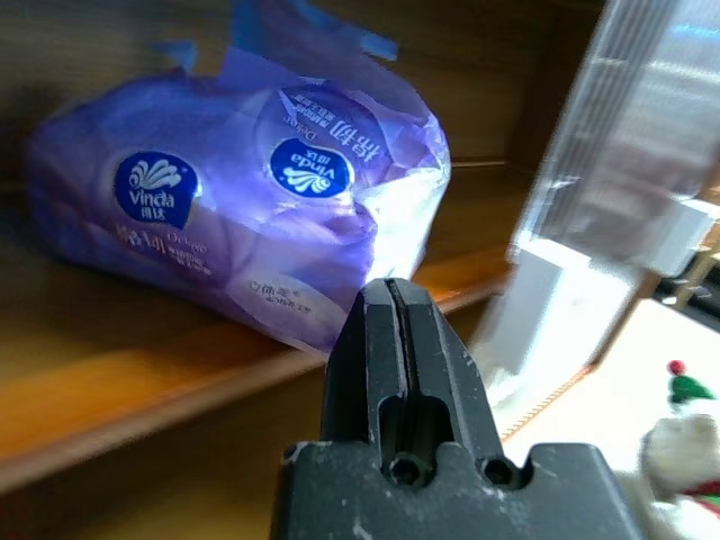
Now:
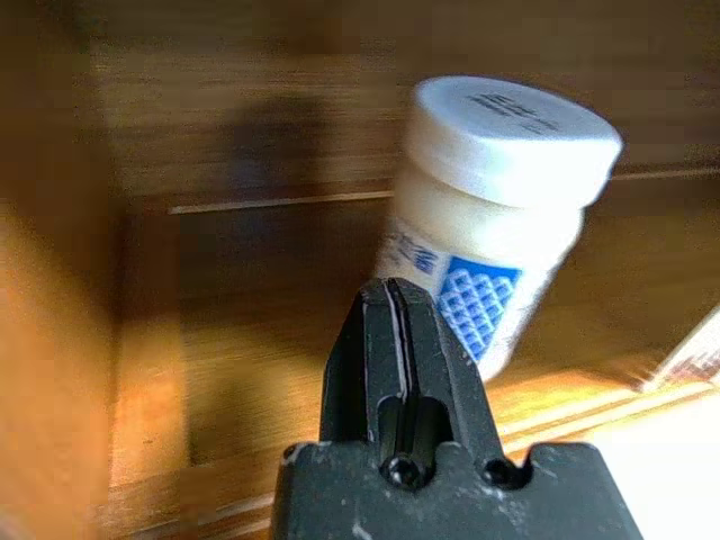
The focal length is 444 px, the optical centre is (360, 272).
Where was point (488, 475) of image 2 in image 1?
on the gripper
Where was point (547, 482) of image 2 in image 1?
on the gripper
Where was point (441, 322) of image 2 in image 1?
on the gripper
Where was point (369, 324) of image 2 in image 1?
on the gripper
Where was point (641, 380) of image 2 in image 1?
hidden
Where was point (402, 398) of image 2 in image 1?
on the gripper
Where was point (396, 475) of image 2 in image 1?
on the gripper
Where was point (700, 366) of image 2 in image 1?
hidden
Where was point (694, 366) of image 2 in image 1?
hidden
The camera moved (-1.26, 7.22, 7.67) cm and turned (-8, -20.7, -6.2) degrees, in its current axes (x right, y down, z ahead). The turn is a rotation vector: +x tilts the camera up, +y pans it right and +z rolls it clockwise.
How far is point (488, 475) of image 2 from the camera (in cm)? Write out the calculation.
In image 1: it moves with the camera, so can't triangulate
Estimated depth ≈ 6.1 cm
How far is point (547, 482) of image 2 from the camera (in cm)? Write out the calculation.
In image 1: it moves with the camera, so can't triangulate
Estimated depth ≈ 5.8 cm
